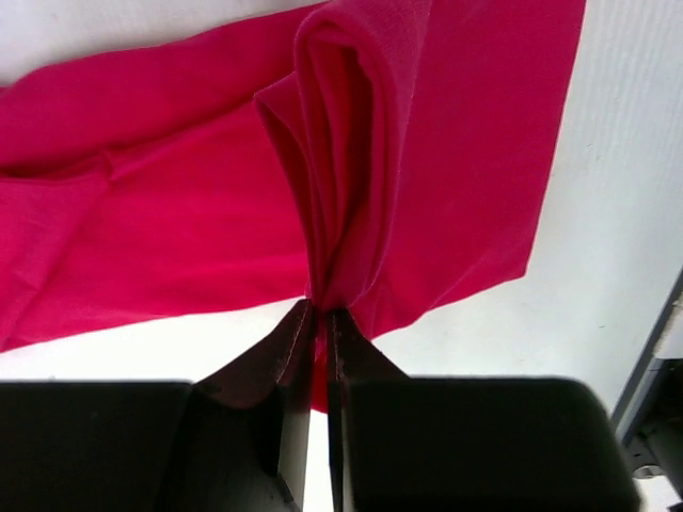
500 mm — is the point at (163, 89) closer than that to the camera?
yes

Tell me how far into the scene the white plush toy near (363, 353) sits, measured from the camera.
not in frame

